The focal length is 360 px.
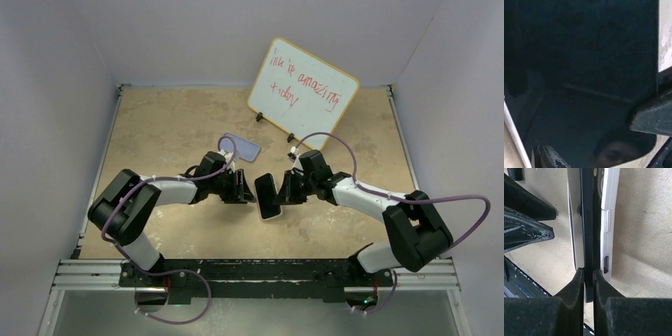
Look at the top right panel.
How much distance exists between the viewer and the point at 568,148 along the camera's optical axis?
7.27 inches

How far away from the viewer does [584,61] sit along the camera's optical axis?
0.156 metres

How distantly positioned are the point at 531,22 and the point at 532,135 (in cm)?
5.9

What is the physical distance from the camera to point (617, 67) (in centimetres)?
16.4

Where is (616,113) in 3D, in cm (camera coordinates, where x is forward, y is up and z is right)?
(18.0, -1.4, 1.3)

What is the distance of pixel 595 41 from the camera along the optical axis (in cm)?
15.2

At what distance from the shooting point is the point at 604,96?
6.76 inches

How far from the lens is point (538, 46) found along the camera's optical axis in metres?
0.143

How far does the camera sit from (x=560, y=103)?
166mm

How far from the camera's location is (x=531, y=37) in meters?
0.140

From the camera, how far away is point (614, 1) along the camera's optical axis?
14.4 cm

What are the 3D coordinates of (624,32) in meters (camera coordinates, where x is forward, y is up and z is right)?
(0.154, 0.021, 0.014)

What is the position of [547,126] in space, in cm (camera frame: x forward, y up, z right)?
(17.1, -2.1, -2.0)

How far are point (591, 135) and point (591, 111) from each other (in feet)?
0.052

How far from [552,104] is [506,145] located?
0.121 feet
